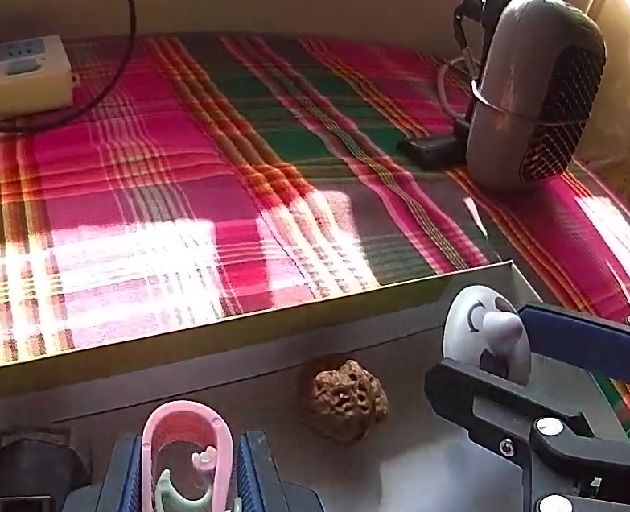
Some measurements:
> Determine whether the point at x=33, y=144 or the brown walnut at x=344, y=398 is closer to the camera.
The brown walnut at x=344, y=398.
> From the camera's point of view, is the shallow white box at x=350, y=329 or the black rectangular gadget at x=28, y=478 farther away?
The shallow white box.
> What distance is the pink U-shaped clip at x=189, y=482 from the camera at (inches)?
4.0 inches.
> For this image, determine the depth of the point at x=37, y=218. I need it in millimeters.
192 millimeters.
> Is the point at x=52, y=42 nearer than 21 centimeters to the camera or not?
No.
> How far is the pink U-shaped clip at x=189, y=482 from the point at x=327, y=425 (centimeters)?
5.2 centimeters.
